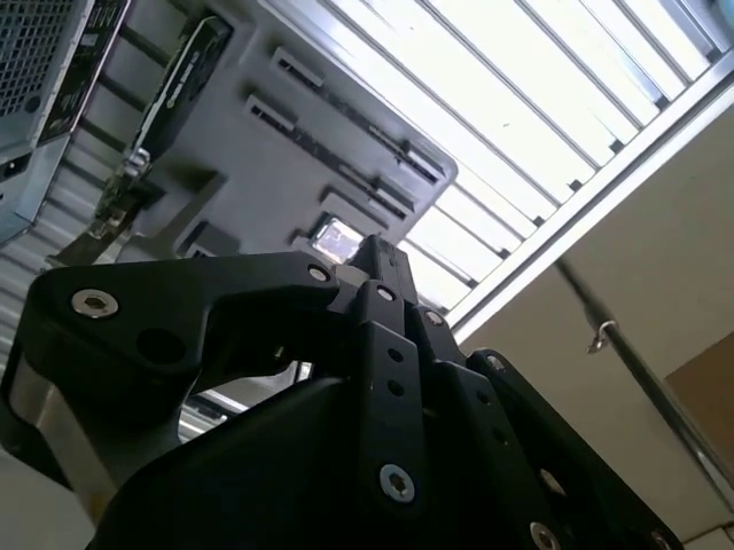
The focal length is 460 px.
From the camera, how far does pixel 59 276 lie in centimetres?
7.3

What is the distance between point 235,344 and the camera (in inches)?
3.95

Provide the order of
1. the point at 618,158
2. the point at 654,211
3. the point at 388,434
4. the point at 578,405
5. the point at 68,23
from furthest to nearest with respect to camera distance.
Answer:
the point at 578,405, the point at 654,211, the point at 618,158, the point at 68,23, the point at 388,434

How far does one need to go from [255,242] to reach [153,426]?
1.063ft

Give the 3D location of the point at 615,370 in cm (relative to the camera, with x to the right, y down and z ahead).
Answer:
(83.7, 32.5, 151.3)

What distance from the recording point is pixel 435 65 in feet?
1.05

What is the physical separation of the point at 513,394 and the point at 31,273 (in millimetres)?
463

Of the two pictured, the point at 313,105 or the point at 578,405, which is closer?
the point at 313,105

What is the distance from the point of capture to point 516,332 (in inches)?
56.78

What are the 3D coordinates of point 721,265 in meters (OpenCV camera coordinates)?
(1.034, -0.026, 1.304)

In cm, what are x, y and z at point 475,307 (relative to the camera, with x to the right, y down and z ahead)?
(10.3, 3.2, 42.9)

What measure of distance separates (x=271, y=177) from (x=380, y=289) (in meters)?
0.26

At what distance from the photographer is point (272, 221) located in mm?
375

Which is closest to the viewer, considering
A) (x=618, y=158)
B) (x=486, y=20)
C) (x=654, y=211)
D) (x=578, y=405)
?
(x=486, y=20)

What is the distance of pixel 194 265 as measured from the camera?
9.2 centimetres

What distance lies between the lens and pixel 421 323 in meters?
0.12

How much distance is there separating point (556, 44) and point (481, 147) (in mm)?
84

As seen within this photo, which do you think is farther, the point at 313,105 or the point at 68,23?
the point at 313,105

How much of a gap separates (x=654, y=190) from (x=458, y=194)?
107.7 centimetres

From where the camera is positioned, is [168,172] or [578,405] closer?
[168,172]

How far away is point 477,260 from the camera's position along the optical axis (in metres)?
0.40

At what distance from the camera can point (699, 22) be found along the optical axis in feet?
1.00

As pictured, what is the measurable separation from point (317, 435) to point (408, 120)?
30.4 centimetres
